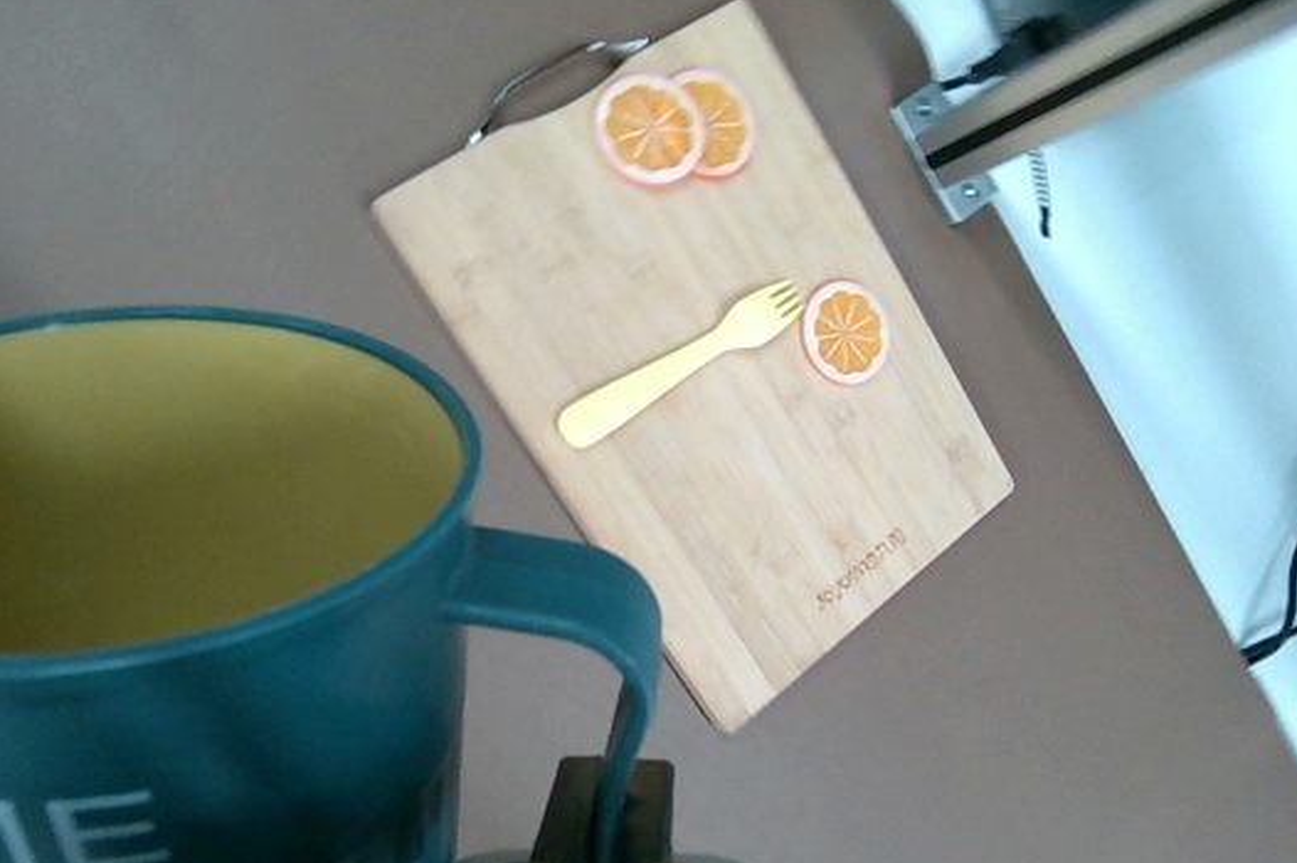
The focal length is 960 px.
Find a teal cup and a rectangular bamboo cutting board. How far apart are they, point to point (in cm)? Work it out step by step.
Teal cup: pixel (186, 568), depth ≈ 15.1 cm
Rectangular bamboo cutting board: pixel (777, 494), depth ≈ 52.9 cm
Difference in the image plane ≈ 13.6 cm
Depth difference = 52.9 − 15.1 = 37.8 cm
Straight-line distance = √(difference in the image plane² + depth difference²) = √(13.6² + 37.8²) = 40.2 cm
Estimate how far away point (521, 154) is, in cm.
47.7
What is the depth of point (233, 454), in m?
0.146
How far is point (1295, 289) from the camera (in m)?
0.718
